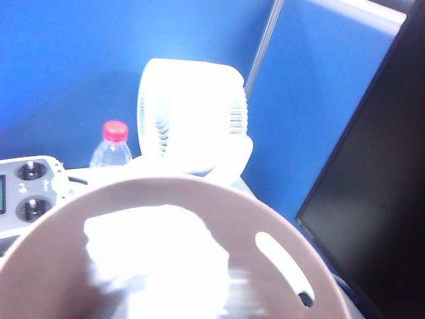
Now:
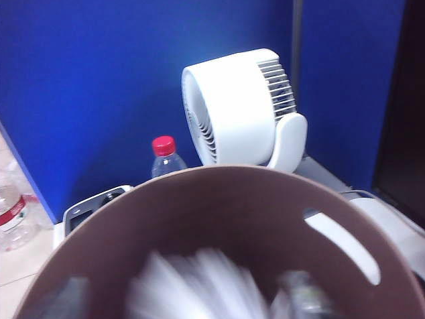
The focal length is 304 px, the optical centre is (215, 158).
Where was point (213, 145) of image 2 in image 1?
[164, 144]
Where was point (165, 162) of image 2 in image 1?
[112, 148]
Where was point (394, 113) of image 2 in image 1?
[333, 165]
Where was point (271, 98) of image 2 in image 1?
[229, 115]
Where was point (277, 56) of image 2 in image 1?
[242, 79]
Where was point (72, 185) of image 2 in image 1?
out of view
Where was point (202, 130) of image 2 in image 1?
[156, 125]
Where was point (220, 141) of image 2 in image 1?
[173, 143]
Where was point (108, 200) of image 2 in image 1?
[30, 171]
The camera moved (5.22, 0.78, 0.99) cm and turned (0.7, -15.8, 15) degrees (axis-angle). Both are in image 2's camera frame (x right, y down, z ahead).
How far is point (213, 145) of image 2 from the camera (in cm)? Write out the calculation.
In image 1: (164, 144)
Lens distortion: small
Without the rotation = (164, 144) rotated by (-0.7, 15.8, -15) degrees = (246, 150)
Disparity in x = 246 - 213 = 33 px
Pixels from centre = 246 - 215 = 31 px
Depth = (focal length * move right - pixels from centre * move ahead) / disparity = (304 * 5.22 - 31 * 0.99) / 33 = (1586.88 - 30.69) / 33 = 1556.19 / 33 = 47.2 cm
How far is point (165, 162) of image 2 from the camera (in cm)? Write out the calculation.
In image 1: (112, 148)
Lens distortion: small
Without the rotation = (112, 148) rotated by (-0.7, 15.8, -15) degrees = (200, 167)
Disparity in x = 200 - 165 = 35 px
Pixels from centre = 200 - 215 = -15 px
Depth = (focal length * move right - pixels from centre * move ahead) / disparity = (304 * 5.22 - (-15) * 0.99) / 35 = (1586.88 - (-14.85)) / 35 = 1601.73 / 35 = 45.8 cm
